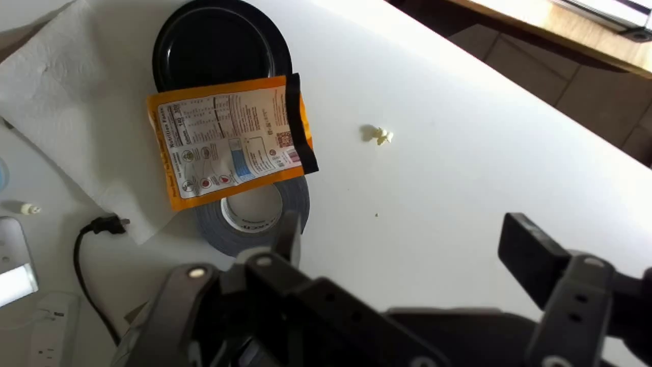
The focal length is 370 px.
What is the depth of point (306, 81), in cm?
51.4
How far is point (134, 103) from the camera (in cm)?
50.2
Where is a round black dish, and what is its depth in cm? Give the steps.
Pixel: (220, 45)
Endpoints: (154, 49), (279, 32)
Apparent size = √((279 − 154)² + (49 − 32)²) = 126 px
Real size ≈ 15.6 cm
Distance = focal length × real size ÷ apparent size = 370 × 15.6 ÷ 126 = 45.8 cm
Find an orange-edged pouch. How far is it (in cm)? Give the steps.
Pixel: (232, 128)
Endpoints: (221, 85), (247, 189)
Apparent size = √((247 − 221)² + (189 − 85)²) = 107 px
Real size ≈ 13.0 cm
Distance = focal length × real size ÷ apparent size = 370 × 13.0 ÷ 107 = 45.0 cm
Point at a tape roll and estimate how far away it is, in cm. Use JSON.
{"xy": [234, 235], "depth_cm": 50.4}
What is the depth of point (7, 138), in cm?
50.3
